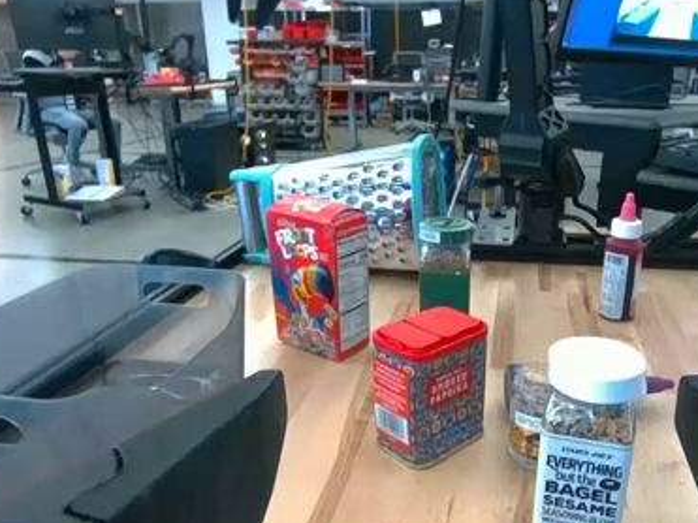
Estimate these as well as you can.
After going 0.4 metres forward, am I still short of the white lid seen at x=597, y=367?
no
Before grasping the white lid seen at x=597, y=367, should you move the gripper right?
yes
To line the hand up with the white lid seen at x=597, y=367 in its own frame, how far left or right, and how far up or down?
right 0.072 metres / down 0.082 metres
